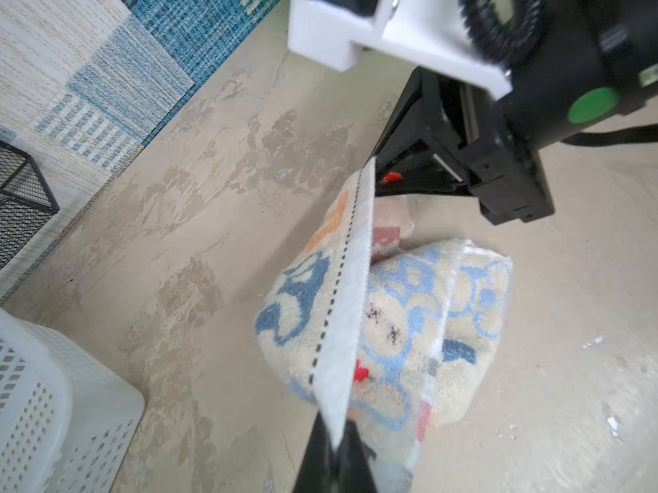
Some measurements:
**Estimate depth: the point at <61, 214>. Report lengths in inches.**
17.8 inches

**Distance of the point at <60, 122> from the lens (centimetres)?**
39.1 centimetres

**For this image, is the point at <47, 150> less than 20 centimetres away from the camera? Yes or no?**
no

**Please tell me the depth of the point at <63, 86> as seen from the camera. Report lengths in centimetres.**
37.3 centimetres

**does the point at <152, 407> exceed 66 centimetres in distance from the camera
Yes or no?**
no

